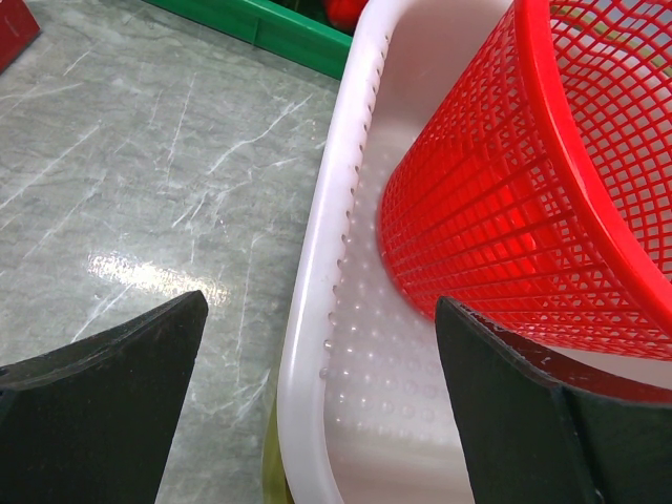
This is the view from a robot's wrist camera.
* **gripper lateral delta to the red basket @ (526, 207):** right: 84mm
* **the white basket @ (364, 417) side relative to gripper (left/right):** right
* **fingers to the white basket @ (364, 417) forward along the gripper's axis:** 25mm
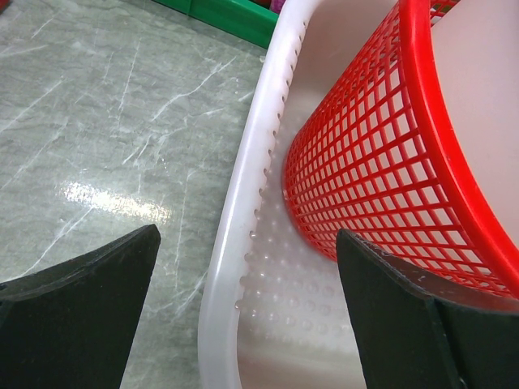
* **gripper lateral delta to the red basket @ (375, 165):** right: 71mm
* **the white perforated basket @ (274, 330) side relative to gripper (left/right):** right
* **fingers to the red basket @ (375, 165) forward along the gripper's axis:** 46mm
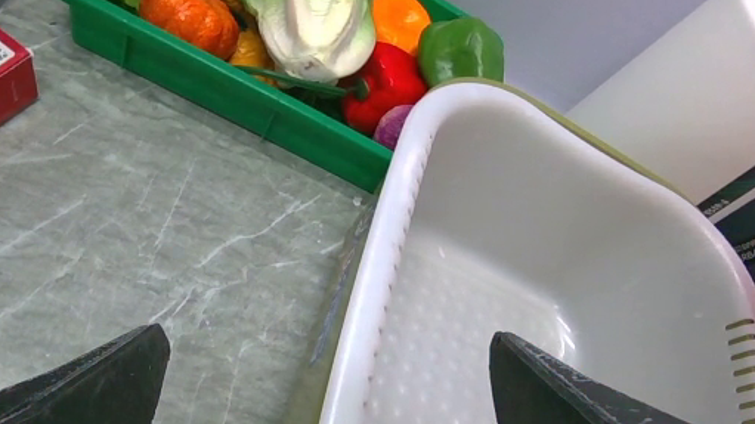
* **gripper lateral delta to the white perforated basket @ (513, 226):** right: 133mm
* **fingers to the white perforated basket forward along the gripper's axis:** 240mm
